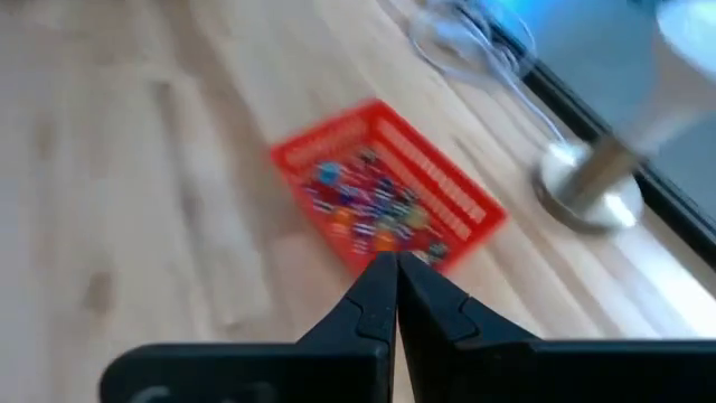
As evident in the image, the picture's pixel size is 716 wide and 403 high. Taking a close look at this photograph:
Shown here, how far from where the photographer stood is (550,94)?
41.9 cm

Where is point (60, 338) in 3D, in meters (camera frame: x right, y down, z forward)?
(-0.202, 0.091, 0.236)

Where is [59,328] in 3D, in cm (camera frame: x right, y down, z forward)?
(-20.5, 8.6, 23.9)

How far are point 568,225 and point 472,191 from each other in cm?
12.3

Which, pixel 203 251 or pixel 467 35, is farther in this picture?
pixel 467 35

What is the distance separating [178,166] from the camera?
323mm

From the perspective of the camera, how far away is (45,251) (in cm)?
26.7

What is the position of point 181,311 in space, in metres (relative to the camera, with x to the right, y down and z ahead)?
(-0.130, 0.079, 0.255)

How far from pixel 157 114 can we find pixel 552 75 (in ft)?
1.451

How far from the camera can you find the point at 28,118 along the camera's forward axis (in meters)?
0.333

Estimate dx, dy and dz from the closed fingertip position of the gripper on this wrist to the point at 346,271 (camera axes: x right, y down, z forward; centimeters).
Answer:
(-2.6, 3.7, 17.6)

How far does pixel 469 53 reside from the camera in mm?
459

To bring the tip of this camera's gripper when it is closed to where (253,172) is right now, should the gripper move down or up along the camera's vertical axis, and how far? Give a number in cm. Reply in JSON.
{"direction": "up", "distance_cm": 4.4}

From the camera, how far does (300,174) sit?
0.304 m

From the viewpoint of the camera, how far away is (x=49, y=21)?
41.3cm

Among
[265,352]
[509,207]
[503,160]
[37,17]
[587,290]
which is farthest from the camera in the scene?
[37,17]

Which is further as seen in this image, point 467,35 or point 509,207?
point 467,35

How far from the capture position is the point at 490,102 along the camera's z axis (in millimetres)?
419

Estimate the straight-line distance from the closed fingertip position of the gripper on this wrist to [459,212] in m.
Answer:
0.195

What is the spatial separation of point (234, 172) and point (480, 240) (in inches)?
8.58

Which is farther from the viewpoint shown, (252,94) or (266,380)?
(252,94)

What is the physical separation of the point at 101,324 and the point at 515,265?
0.314m

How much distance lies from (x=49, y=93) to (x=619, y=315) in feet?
1.831

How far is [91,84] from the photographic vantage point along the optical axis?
367mm

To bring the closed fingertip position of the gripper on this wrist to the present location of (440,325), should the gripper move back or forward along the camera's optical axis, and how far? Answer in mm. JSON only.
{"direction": "back", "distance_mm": 46}

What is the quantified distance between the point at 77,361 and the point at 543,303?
0.333 m

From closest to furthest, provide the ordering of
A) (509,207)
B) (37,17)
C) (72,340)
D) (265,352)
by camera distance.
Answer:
(265,352), (72,340), (509,207), (37,17)
